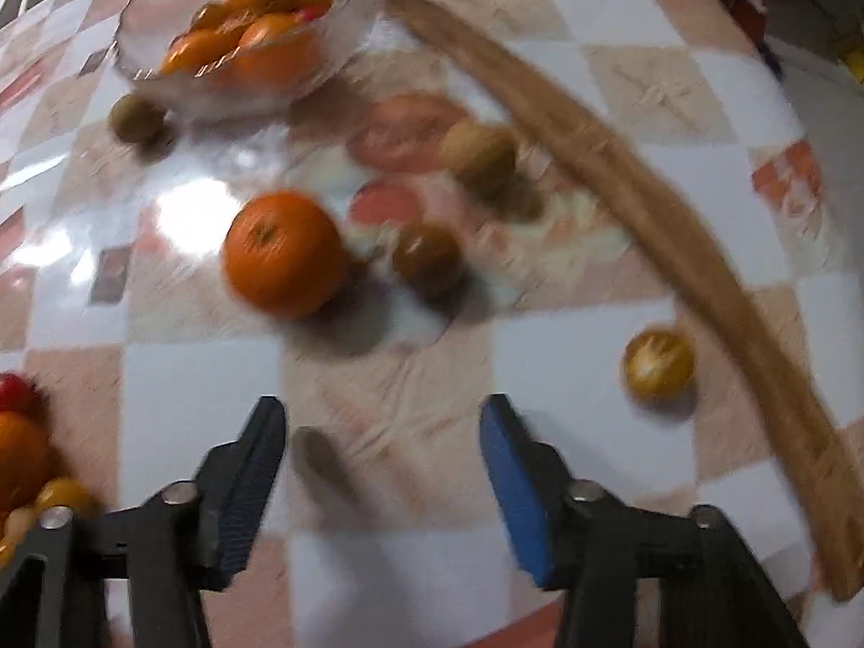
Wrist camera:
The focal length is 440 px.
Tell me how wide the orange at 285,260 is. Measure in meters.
0.037 m
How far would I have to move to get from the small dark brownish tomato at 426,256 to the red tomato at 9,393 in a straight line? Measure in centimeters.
17.1 cm
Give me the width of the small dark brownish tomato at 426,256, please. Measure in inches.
0.9 in
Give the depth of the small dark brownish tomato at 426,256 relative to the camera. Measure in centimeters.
12.6 cm
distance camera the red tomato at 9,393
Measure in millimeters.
129 mm
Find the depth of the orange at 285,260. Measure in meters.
0.118 m
